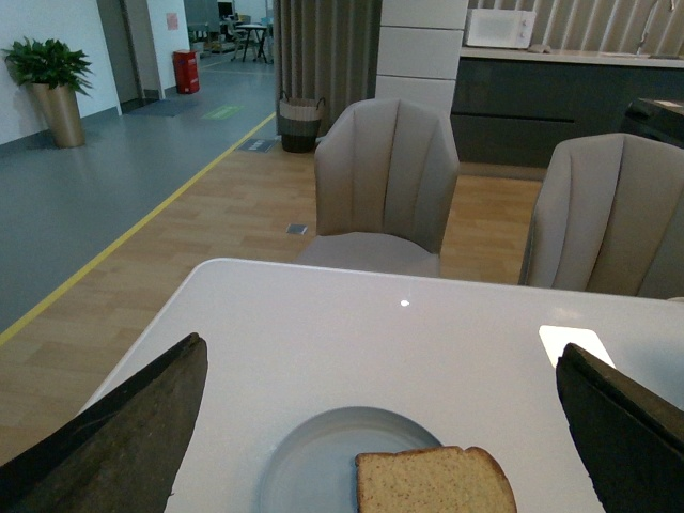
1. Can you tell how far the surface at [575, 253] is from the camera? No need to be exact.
Approximately 99 centimeters.
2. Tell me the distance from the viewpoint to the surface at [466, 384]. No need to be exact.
Approximately 55 centimeters.
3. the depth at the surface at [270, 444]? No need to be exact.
Approximately 46 centimeters.
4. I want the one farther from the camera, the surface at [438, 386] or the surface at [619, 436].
The surface at [438, 386].
